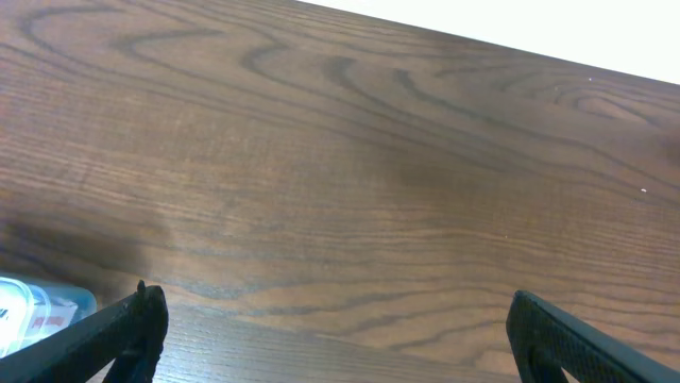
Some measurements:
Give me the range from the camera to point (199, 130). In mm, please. 350 mm
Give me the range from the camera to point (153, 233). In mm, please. 319 mm
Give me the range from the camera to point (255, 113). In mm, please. 360 mm
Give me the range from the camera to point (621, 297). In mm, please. 339 mm
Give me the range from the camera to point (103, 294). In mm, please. 301 mm
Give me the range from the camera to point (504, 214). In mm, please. 353 mm
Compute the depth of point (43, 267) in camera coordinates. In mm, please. 303 mm
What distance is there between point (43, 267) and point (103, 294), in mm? 60 mm
